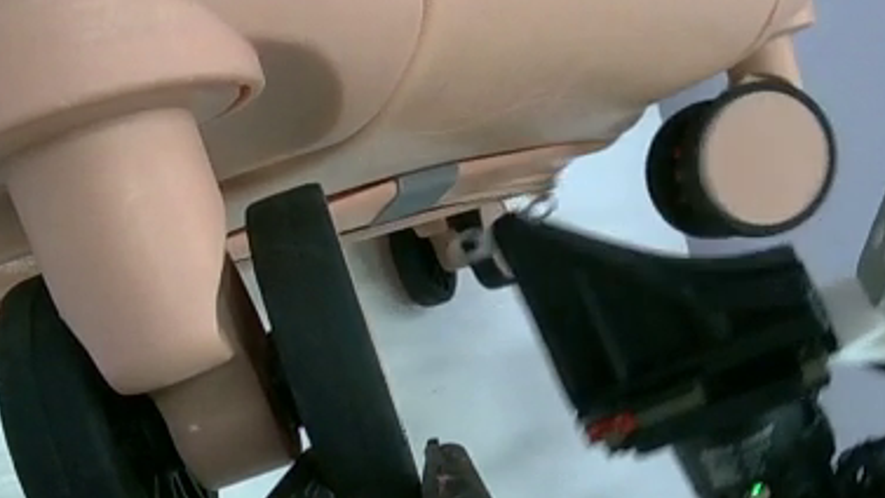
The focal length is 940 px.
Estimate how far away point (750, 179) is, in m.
0.32
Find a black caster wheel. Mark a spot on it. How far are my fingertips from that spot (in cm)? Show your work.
Where the fingertips would meet: at (372, 426), depth ≈ 14.9 cm
Black caster wheel: at (332, 355), depth ≈ 12.8 cm
Ahead = object depth − fingertip depth = 12.8 − 14.9 = -2.1 cm
Right of the fingertips ≈ -0.5 cm
Down from the fingertips ≈ -1.2 cm
Total distance = √(ahead² + right² + down²) = √((-2.1)² + (-0.5)² + (-1.2)²) = 2.5 cm
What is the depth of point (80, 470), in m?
0.12
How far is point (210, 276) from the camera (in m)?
0.13
